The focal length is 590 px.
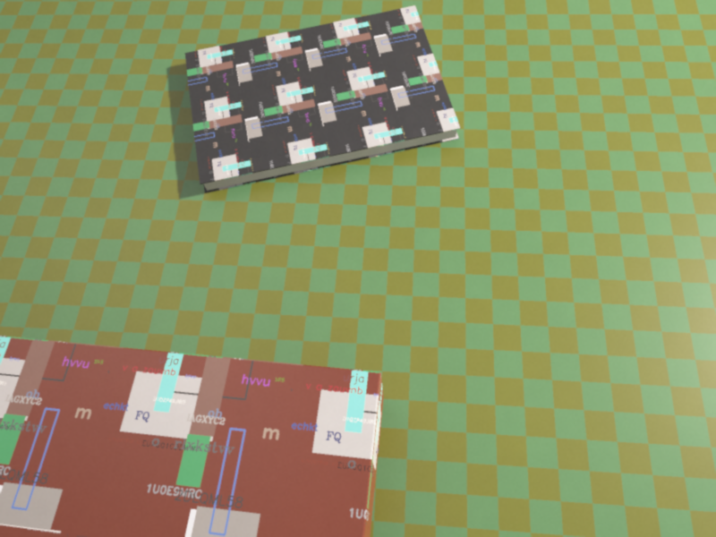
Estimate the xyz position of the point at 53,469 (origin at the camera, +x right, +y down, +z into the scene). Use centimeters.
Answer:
(-15.5, 10.2, 30.2)

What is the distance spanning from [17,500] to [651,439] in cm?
34.5

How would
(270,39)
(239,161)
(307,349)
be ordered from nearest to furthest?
(307,349) → (239,161) → (270,39)

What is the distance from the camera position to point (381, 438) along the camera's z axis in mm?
355

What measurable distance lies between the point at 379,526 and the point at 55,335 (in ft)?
0.808

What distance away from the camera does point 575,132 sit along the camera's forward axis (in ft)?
1.453

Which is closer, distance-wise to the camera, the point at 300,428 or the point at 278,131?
the point at 300,428

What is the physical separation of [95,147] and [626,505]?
0.444 metres

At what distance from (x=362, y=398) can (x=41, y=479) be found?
168mm

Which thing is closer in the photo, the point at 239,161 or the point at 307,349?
the point at 307,349

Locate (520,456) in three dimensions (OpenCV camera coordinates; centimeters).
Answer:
(9.5, 11.0, 34.5)

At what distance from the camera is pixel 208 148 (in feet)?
1.450

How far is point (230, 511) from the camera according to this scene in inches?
11.32

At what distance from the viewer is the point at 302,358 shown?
1.245 ft

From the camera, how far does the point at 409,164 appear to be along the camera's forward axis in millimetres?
440

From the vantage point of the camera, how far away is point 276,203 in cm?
43.2

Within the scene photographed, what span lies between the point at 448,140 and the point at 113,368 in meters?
0.281

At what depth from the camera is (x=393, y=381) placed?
1.212 ft

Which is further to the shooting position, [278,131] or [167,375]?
[278,131]

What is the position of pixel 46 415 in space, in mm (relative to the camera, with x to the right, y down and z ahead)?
(-166, 78, 314)

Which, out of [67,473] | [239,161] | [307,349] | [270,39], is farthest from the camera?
[270,39]

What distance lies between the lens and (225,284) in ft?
1.333

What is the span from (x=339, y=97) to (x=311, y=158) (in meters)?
0.060
